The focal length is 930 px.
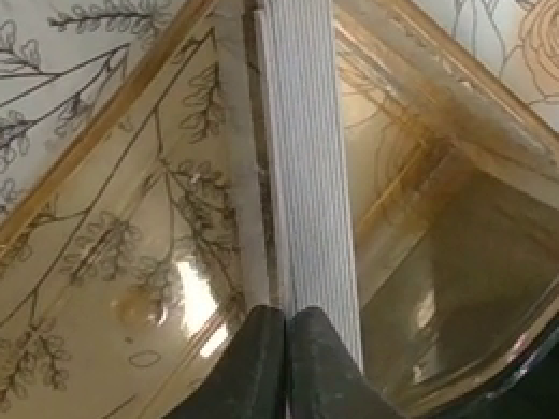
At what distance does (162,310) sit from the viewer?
21.3cm

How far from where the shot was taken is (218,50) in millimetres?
199

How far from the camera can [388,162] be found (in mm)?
213

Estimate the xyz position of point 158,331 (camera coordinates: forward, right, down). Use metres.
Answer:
(0.214, -0.028, 0.028)

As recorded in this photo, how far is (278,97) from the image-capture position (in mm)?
155

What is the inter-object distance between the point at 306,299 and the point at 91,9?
7.9cm

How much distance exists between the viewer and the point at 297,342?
0.405 feet

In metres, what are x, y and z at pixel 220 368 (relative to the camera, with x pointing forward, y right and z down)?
(0.110, -0.007, 0.019)

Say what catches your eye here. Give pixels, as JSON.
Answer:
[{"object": "brownish acrylic box", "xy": [231, 246]}]

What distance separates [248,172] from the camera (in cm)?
20.1

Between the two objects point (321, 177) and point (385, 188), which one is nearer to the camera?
point (321, 177)

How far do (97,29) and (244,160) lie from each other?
0.04 metres

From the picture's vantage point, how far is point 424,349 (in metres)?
0.20

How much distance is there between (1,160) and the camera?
0.20 meters

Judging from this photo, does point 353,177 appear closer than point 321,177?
No

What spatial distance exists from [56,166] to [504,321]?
98mm

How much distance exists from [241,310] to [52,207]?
0.05 m
